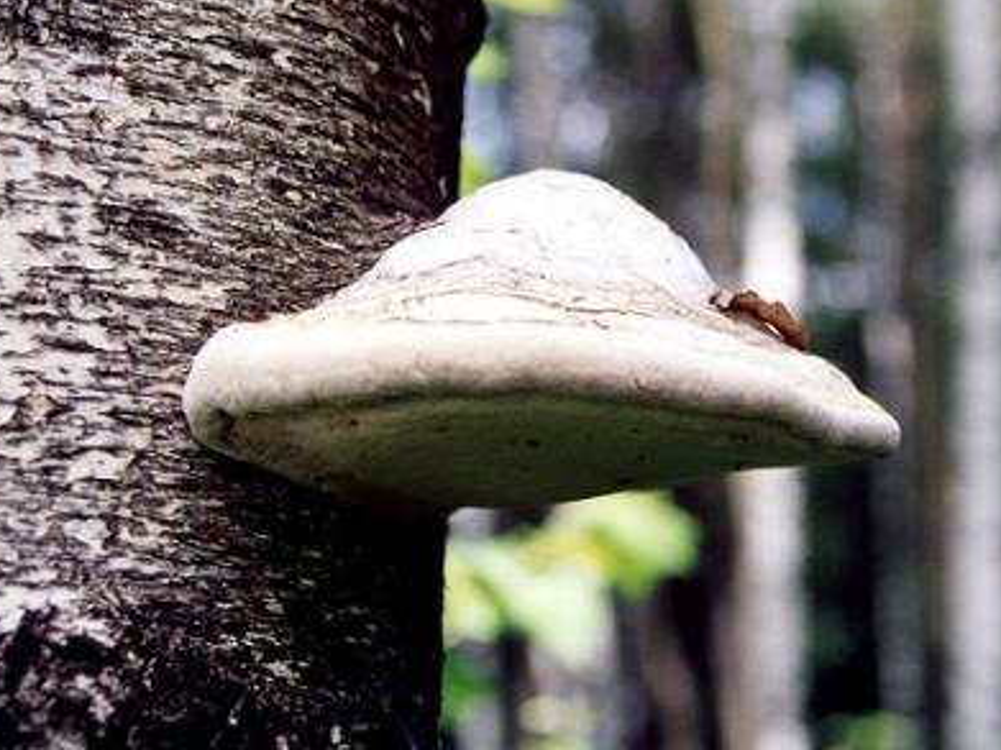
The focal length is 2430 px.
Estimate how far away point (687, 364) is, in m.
0.543
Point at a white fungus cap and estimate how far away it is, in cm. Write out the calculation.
Location: (523, 367)
Endpoints: (190, 377), (887, 413)
Size in the image = sqrt((887 - 190)^2 + (413 - 377)^2) = 698 px
True size ≈ 16.0 cm
Distance = focal length * true size / size in the image = 2430 * 16.0 / 698 = 55.7 cm
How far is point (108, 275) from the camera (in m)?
0.569
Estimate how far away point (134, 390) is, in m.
0.567
